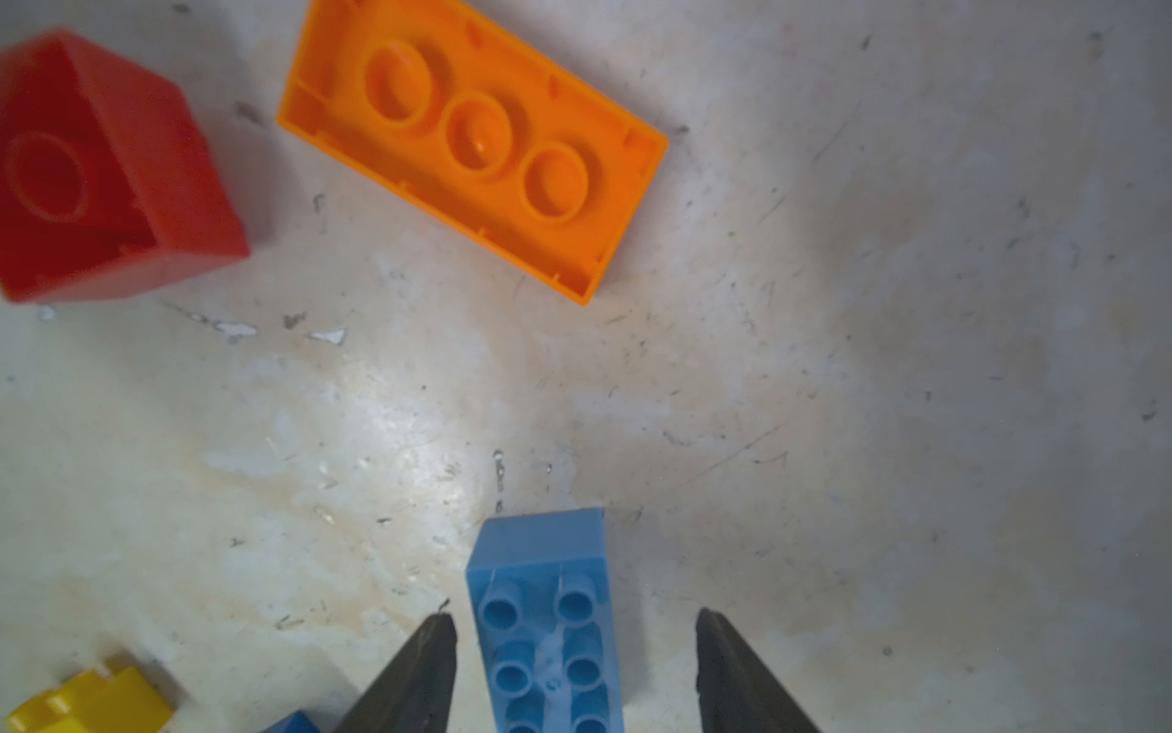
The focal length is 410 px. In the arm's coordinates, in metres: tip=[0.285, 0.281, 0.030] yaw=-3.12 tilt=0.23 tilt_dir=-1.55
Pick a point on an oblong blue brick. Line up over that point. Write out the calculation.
Oblong blue brick: at (544, 622)
Where the gripper would land: (580, 623)
Offset right in the picture: about -0.008 m
Offset up in the picture: about 0.002 m
Picture right, in the arm's axes = (cos(yaw), sin(yaw)) = (cos(-3.12), sin(-3.12)) = (-1.000, -0.022)
Picture up, in the arm's axes = (-sin(yaw), cos(yaw)) = (0.022, -1.000)
Move = offset right * picture right + offset up * picture up = -0.008 * (-1.000, -0.022) + 0.002 * (0.022, -1.000) = (0.008, -0.002) m
Target = tip + move = (0.285, 0.281) + (0.008, -0.002) = (0.293, 0.279) m
Distance to move = sqrt(0.008^2 + (-0.002)^2) = 0.008 m
Lined up before moving (within 0.02 m)? 0.008 < 0.02, so yes
